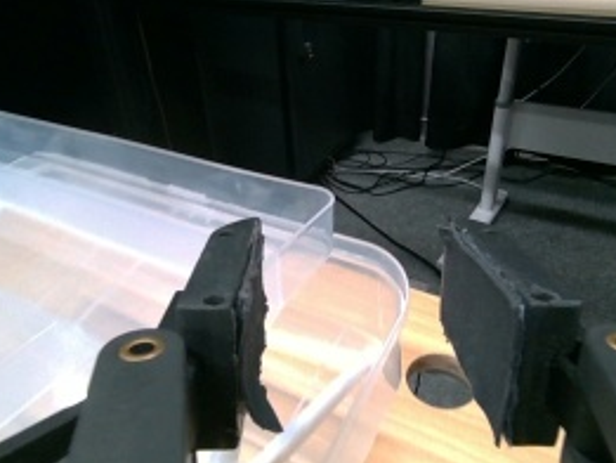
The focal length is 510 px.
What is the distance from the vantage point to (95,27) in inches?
52.27

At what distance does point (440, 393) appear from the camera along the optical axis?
0.36 metres

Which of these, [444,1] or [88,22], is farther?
[88,22]

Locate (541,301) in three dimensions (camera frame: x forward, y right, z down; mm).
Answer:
(71, 32, 10)

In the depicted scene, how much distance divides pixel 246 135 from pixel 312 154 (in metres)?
0.25

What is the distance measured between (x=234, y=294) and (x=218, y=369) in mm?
11

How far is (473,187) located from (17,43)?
145.7cm

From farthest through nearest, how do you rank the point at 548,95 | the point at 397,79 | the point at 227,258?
the point at 397,79 → the point at 548,95 → the point at 227,258

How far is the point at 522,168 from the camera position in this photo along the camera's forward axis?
6.360ft

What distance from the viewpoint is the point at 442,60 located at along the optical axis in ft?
6.05

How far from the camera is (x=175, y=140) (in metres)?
1.64

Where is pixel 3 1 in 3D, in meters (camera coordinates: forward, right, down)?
(1.165, -0.701, -0.530)

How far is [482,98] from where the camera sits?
1.89 meters

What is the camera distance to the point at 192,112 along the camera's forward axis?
1669 millimetres

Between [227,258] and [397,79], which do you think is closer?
[227,258]

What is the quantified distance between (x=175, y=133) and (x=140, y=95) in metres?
0.18

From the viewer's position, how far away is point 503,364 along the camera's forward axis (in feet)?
0.25

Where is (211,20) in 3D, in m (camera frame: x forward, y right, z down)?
(1.520, -0.290, -0.632)

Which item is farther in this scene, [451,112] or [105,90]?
[451,112]

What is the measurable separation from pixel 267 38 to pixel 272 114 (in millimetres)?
237

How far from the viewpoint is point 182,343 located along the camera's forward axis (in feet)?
0.23

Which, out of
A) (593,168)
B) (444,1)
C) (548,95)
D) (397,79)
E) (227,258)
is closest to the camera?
(227,258)
